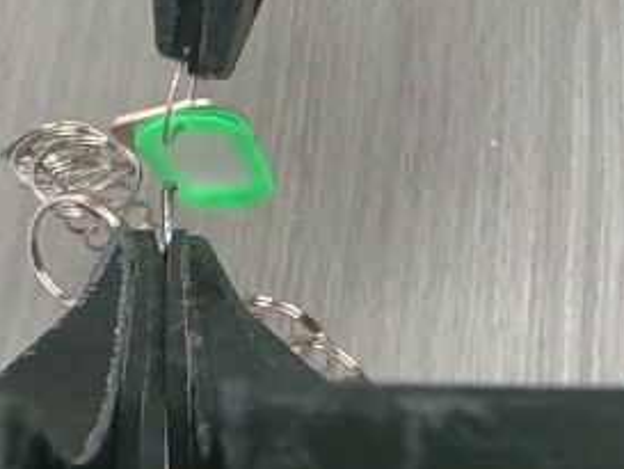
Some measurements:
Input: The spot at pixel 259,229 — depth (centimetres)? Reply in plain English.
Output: Along the camera's viewing axis, the spot at pixel 259,229 is 33.4 centimetres out.
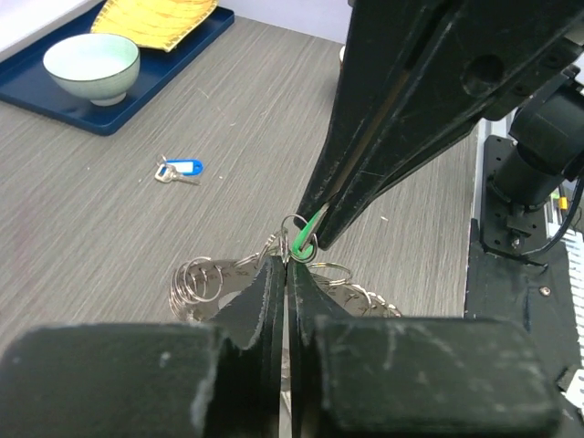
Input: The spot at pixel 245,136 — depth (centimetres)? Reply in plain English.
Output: Along the camera's viewing axis, the spot at pixel 245,136 is 46.3 centimetres out.
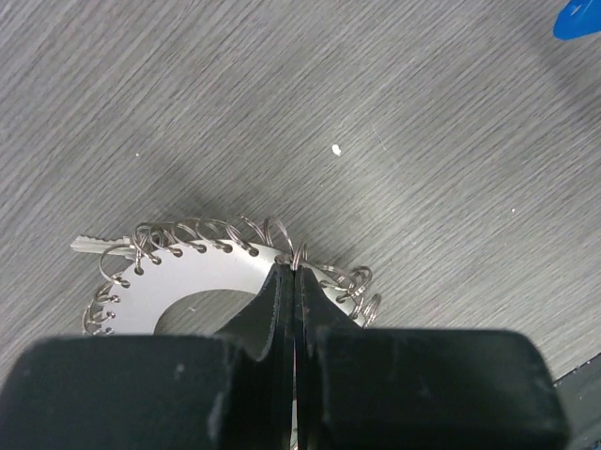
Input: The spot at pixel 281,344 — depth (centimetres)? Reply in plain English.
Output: Along the camera's viewing axis, the spot at pixel 281,344 is 7.3 centimetres out.
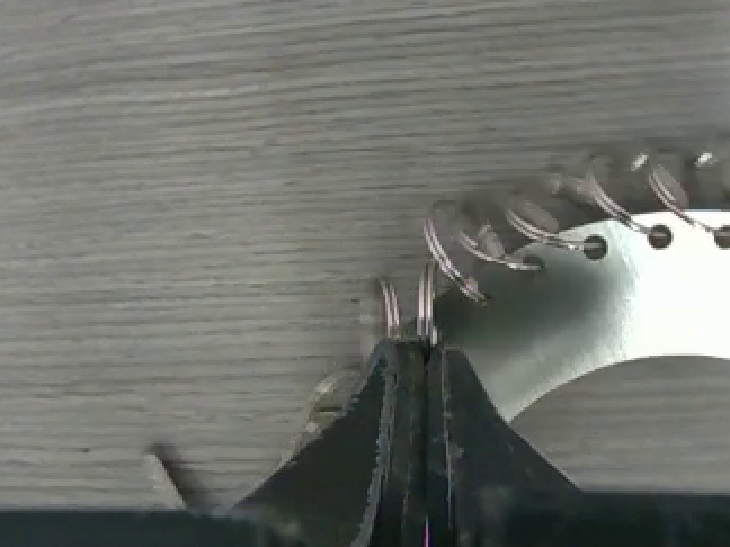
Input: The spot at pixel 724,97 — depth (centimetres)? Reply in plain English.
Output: Along the camera's viewing axis, the spot at pixel 724,97 is 16.0 centimetres out.
